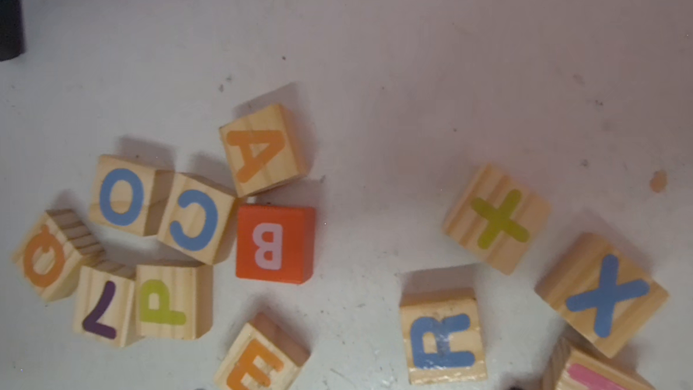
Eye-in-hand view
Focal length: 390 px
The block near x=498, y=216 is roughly 3.0 cm across.
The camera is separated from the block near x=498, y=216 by 14.9 cm.
